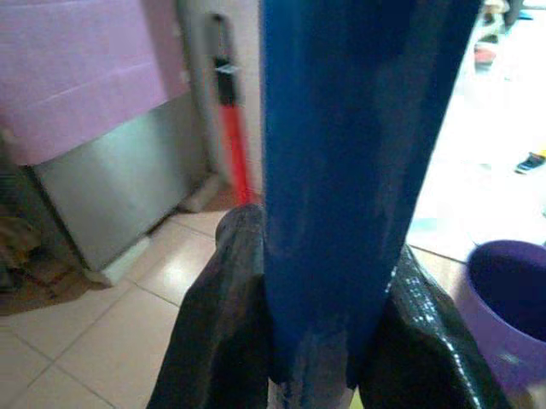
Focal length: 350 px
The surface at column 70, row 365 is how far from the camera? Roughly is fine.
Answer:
It's about 87cm away.
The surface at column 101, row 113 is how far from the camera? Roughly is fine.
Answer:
It's about 88cm away.
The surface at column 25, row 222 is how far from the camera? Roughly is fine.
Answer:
It's about 99cm away.
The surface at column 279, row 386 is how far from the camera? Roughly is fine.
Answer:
It's about 7cm away.
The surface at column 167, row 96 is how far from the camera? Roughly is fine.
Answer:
It's about 105cm away.
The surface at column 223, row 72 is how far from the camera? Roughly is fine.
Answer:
It's about 30cm away.
